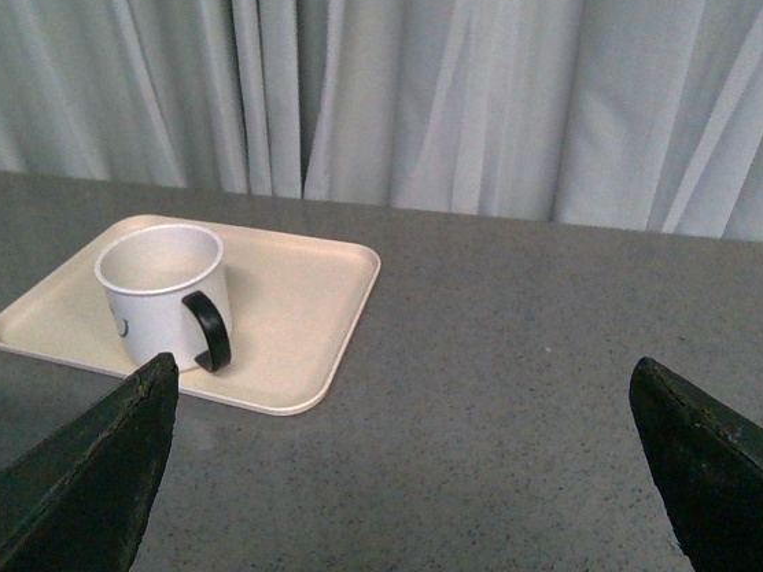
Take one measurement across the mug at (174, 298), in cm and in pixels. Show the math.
Actual size ≈ 8.3 cm
Opposite edges: (110, 306), (226, 293)
Apparent size = sqrt((226 - 110)^2 + (306 - 293)^2) = 117 px
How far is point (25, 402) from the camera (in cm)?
40.5
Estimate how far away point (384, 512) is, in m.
0.33
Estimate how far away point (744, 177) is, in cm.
52.7
